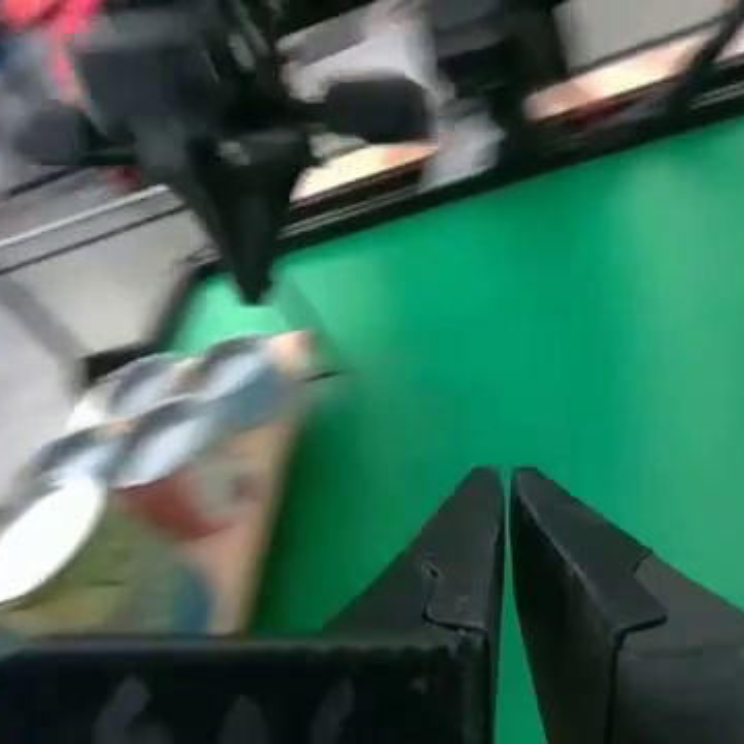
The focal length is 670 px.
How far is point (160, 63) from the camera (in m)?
0.26
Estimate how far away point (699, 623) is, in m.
0.06
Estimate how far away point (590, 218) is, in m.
0.54
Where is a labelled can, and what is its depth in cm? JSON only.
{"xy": [77, 571], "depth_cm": 27.6}
